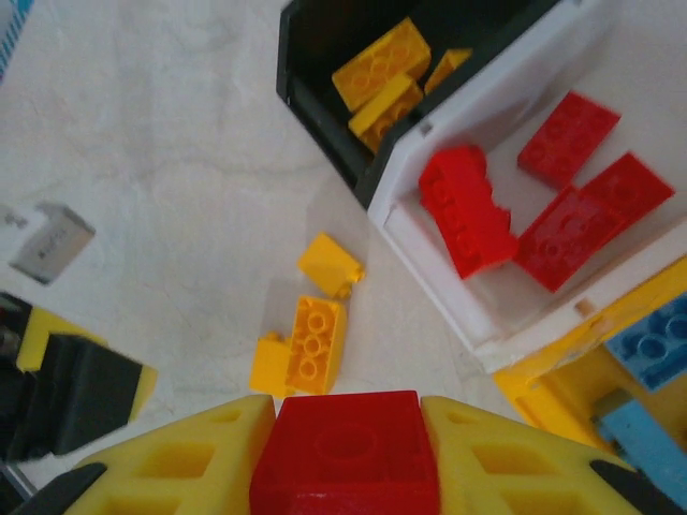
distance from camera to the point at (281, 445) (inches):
3.1
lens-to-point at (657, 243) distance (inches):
6.7
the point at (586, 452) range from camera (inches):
2.6
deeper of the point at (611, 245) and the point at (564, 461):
point at (611, 245)
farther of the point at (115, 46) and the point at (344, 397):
point at (115, 46)
